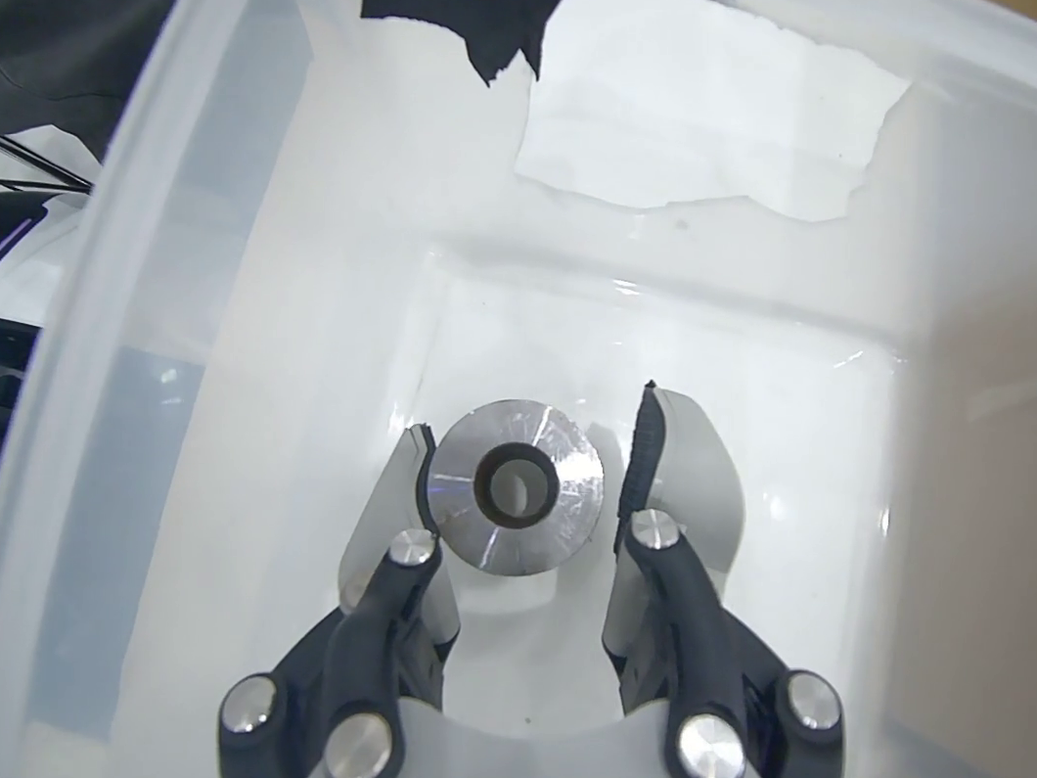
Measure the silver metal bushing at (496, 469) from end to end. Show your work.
Actual size ≈ 3.8 cm
Opposite edges: (453, 426), (577, 550)
Apparent size = √((577 - 453)² + (550 - 426)²) = 175 px
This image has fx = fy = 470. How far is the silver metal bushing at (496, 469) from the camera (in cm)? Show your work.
Depth = focal length × actual size / apparent size = 470 × 3.8 / 175 = 10.2 cm
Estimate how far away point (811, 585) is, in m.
0.150
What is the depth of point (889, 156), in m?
0.091
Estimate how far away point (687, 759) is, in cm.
5.4
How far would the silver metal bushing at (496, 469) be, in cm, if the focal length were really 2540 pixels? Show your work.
Depth = focal length × actual size / apparent size = 2540 × 3.8 / 175 = 55.2 cm
